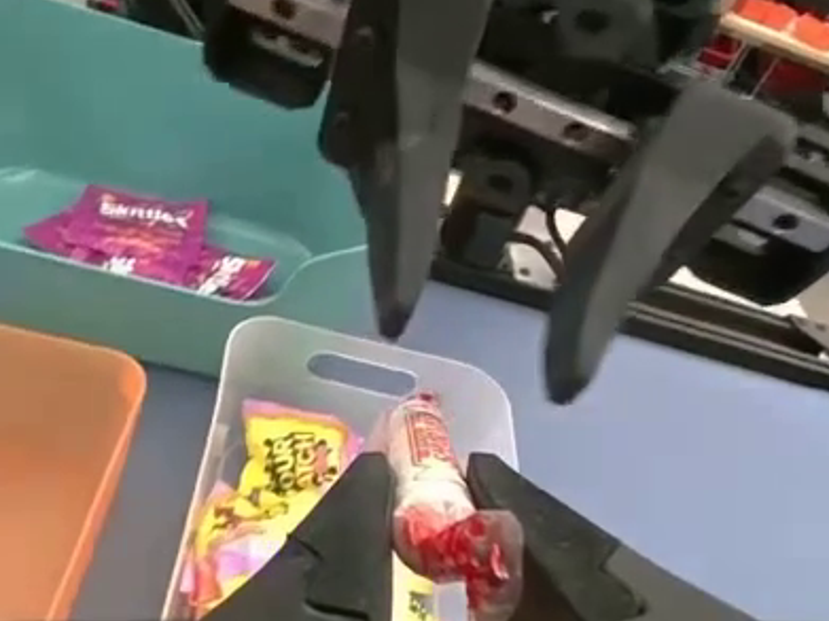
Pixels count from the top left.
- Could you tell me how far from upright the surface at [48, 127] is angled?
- Approx. 6 degrees
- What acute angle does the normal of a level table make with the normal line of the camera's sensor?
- Approx. 52 degrees
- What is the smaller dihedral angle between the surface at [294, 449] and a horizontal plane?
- Approx. 31 degrees
